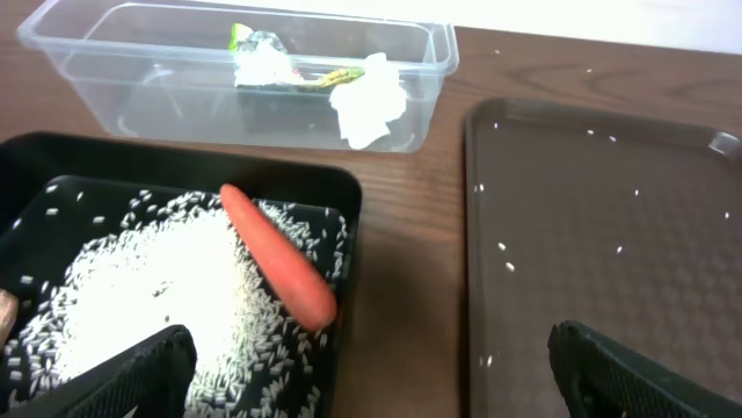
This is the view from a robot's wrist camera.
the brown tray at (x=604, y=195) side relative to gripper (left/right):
right
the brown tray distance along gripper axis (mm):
241
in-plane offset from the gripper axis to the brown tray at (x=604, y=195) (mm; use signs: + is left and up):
-210, -66
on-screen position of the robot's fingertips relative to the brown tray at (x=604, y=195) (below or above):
below
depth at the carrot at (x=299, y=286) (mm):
240
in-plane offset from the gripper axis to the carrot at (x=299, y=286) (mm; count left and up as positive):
+47, -77
